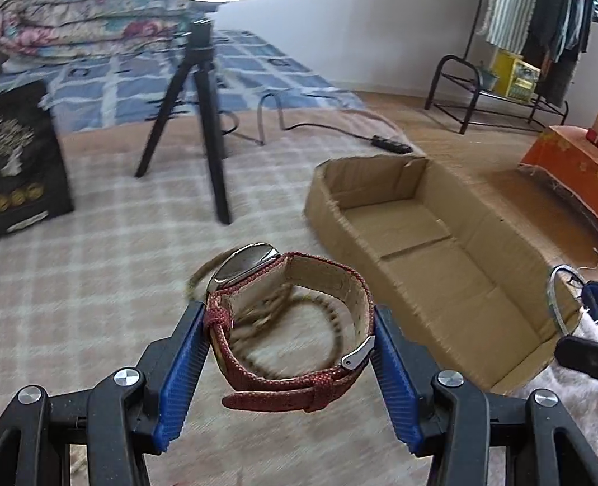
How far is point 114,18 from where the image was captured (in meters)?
0.75

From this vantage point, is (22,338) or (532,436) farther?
(22,338)

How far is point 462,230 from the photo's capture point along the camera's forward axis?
360 mm

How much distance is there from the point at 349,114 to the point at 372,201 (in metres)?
0.31

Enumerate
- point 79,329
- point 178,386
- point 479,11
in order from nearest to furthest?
point 178,386 < point 79,329 < point 479,11

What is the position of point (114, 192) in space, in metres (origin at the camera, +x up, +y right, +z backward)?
(0.055, -0.206, -0.344)

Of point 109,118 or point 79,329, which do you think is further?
point 109,118

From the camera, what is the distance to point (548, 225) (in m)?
1.13

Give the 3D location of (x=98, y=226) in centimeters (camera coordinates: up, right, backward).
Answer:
(1.4, -19.9, -30.1)

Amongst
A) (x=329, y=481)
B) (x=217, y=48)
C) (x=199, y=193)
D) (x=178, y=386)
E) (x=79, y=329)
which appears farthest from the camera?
(x=217, y=48)

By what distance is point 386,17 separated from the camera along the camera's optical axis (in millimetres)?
1578

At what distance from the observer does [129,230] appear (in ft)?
1.00

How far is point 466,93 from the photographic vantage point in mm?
2067

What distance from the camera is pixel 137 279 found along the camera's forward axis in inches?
10.49

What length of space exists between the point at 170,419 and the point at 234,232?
26.9 cm

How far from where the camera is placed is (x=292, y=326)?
26.2 cm

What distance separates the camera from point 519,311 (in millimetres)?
297

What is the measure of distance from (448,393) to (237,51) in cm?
117.3

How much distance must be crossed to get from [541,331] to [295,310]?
24.8 cm

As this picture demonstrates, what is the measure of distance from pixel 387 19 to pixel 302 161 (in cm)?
168.2

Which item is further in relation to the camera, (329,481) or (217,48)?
(217,48)

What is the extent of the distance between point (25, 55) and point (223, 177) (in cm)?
92.7

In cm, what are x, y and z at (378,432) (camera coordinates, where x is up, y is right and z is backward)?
(-13.0, 5.6, -20.7)
